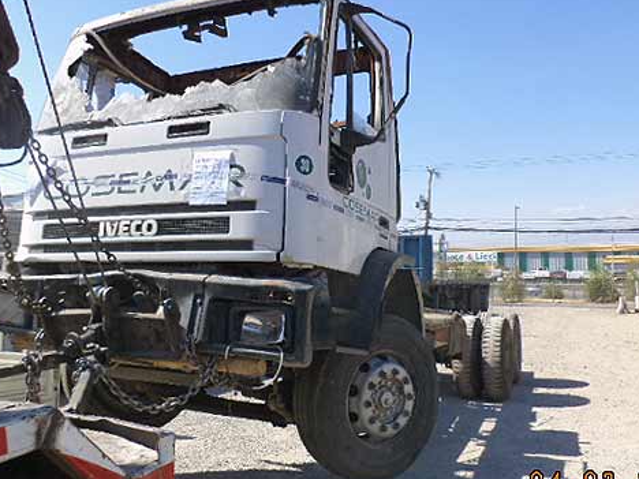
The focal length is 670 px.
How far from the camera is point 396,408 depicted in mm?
4227

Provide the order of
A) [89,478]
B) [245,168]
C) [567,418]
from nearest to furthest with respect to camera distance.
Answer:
[89,478] < [245,168] < [567,418]

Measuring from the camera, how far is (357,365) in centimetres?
397

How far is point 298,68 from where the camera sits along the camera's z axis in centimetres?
403

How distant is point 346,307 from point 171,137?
4.83ft

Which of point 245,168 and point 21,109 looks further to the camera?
point 245,168

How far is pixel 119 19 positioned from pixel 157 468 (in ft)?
11.4

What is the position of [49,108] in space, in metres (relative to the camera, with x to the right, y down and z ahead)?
(-1.93, -0.94, 4.75)

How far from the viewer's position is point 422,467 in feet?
18.3

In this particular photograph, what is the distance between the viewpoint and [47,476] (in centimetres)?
254

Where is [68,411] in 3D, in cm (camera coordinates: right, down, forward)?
(-122, 84, 325)

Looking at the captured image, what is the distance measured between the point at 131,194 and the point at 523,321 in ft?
78.4

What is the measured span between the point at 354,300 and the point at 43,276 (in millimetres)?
1896

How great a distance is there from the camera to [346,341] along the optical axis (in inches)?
152

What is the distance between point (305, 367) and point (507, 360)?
18.4 ft

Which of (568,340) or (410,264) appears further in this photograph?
(568,340)

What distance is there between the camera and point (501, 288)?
46479 mm

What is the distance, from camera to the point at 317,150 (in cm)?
391

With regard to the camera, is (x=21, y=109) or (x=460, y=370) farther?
(x=460, y=370)

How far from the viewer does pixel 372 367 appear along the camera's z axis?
13.6 ft

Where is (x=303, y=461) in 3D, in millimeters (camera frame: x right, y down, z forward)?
(-133, 1857, 5641)

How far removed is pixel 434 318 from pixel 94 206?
165 inches

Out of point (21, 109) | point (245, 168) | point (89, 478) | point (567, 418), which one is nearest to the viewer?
point (89, 478)
